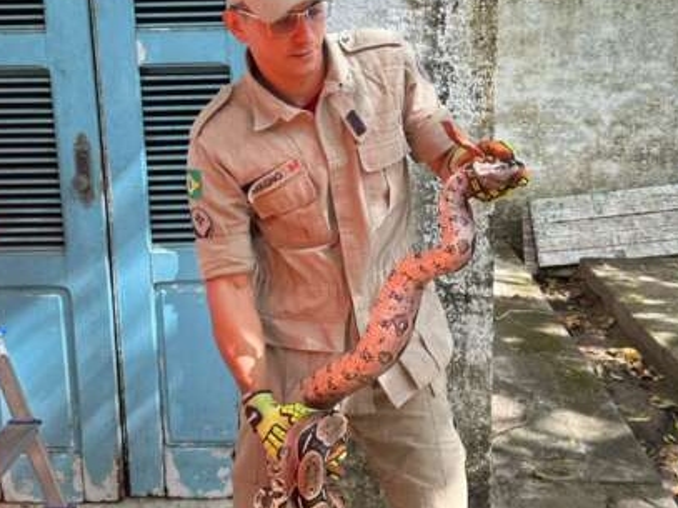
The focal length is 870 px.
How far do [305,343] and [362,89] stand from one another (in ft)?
2.25

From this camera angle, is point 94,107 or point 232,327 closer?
point 232,327

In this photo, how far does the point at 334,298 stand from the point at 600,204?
5928mm

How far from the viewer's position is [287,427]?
6.17 feet

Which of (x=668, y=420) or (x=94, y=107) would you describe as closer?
(x=94, y=107)

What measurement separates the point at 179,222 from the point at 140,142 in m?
0.32

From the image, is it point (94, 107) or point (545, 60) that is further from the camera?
point (545, 60)

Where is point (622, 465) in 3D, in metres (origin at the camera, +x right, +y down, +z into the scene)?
(1.30, 0.97, 4.01)

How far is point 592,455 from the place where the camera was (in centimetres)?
409

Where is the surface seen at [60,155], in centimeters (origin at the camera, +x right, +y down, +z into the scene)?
(-101, -36, 316)

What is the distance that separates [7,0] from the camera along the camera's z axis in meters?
3.06

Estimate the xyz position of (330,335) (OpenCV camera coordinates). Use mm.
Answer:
(-22, 216, 2305)

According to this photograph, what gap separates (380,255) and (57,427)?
1743 millimetres

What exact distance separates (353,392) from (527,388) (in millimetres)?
3006

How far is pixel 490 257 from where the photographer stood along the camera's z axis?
10.4 feet

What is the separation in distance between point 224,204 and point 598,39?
6.31 meters

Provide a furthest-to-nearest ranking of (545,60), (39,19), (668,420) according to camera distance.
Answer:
(545,60) > (668,420) > (39,19)

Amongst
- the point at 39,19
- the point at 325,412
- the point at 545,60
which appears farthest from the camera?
the point at 545,60

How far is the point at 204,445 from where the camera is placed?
3.40 metres

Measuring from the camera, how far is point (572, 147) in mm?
7866

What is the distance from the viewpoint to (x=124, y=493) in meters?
3.47

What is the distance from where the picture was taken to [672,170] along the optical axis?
786 cm

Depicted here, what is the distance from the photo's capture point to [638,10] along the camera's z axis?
7592 mm
